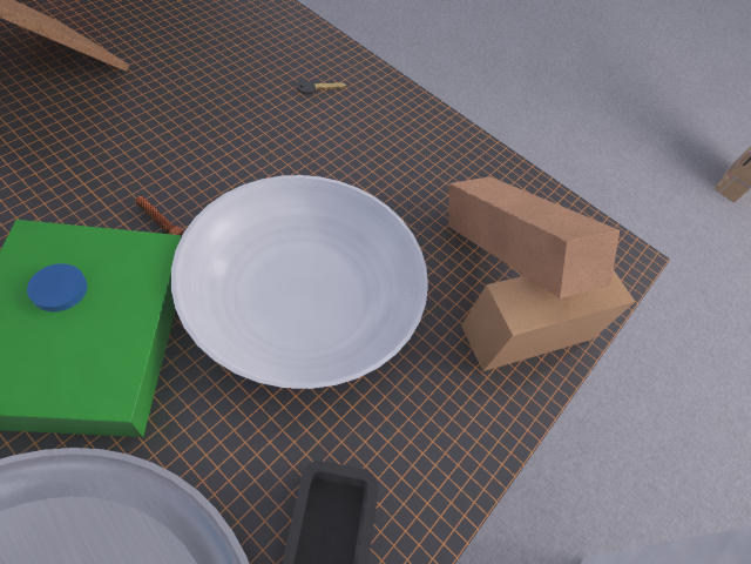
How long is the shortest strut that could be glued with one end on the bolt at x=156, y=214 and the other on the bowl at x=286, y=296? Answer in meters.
0.027
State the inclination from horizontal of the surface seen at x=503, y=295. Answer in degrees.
0
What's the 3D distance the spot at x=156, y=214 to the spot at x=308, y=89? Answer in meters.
0.219
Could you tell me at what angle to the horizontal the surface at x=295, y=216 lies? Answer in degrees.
34
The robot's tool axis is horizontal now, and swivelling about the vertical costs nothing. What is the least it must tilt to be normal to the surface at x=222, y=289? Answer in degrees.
61
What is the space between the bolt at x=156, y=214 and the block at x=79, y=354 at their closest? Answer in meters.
0.011
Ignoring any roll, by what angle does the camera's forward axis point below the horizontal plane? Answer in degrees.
56
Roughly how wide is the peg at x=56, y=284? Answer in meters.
0.034
